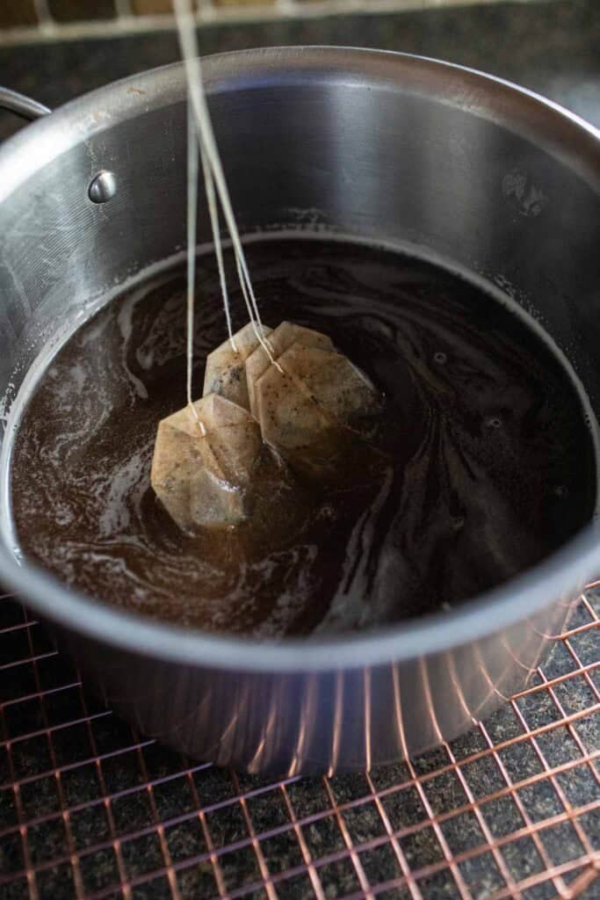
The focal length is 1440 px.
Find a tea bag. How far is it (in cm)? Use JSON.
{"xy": [308, 398], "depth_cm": 46.0}
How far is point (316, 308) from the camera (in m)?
0.515
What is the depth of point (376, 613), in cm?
42.2
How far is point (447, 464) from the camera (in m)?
0.462
